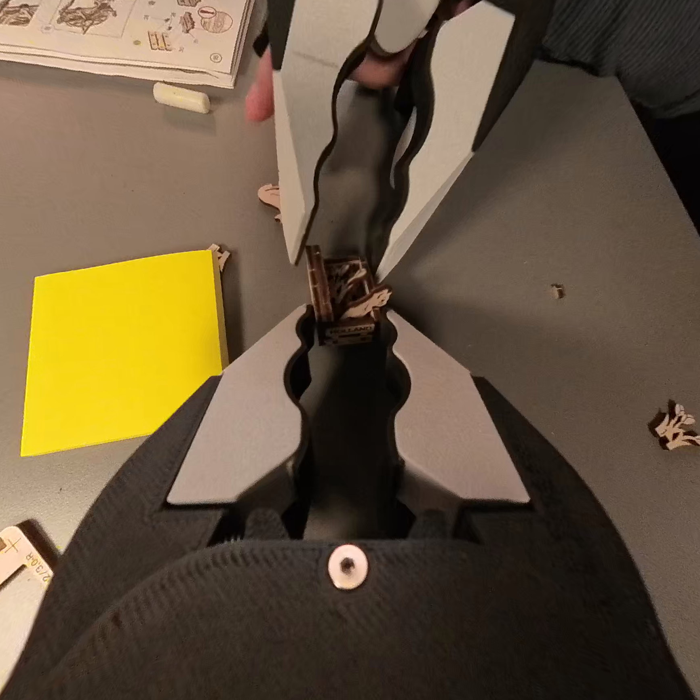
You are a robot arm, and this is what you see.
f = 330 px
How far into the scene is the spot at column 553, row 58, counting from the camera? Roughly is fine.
21 centimetres, roughly.
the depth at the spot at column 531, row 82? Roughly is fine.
That's 20 centimetres.
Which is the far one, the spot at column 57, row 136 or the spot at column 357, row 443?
The spot at column 57, row 136 is further.
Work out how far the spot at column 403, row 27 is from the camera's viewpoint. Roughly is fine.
About 12 centimetres from the camera.
